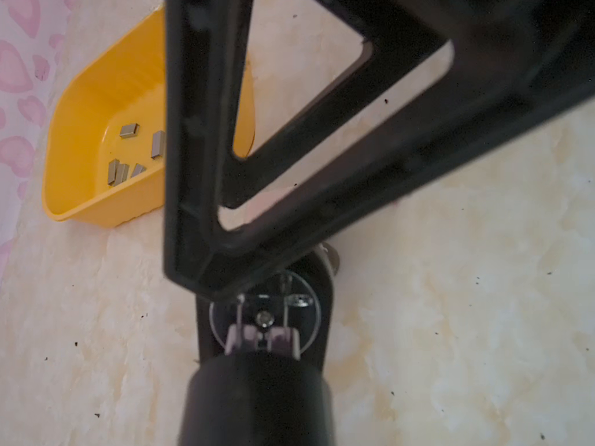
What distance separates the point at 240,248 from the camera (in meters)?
0.073

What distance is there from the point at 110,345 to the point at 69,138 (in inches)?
8.82

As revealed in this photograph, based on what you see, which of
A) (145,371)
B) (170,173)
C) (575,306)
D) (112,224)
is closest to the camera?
(170,173)

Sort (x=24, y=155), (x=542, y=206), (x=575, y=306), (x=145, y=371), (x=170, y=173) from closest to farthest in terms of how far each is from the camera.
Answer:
1. (x=170, y=173)
2. (x=575, y=306)
3. (x=542, y=206)
4. (x=145, y=371)
5. (x=24, y=155)

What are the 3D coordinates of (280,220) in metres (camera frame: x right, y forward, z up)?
(-0.004, 0.070, 0.000)

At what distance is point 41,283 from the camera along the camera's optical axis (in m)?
0.451

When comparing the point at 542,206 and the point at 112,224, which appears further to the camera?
the point at 112,224

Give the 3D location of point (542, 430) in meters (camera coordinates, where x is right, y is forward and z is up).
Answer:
(0.119, 0.202, -0.096)

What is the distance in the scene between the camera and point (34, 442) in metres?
0.375

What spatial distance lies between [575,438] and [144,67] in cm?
44.4

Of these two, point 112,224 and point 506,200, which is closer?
point 506,200

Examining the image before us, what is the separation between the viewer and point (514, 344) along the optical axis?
218 mm

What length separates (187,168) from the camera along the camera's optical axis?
0.213 feet

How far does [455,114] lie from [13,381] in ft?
1.819

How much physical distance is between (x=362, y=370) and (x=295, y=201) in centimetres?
20.4

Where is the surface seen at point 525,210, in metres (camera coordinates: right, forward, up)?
(0.124, 0.235, 0.006)

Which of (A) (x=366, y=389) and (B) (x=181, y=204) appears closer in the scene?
(B) (x=181, y=204)

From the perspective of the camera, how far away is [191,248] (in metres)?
0.074

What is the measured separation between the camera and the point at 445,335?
23.3cm

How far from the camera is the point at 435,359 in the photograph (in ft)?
0.760

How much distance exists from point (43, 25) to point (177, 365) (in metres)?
0.612

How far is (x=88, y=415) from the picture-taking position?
1.143 ft

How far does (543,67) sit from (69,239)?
0.507 m
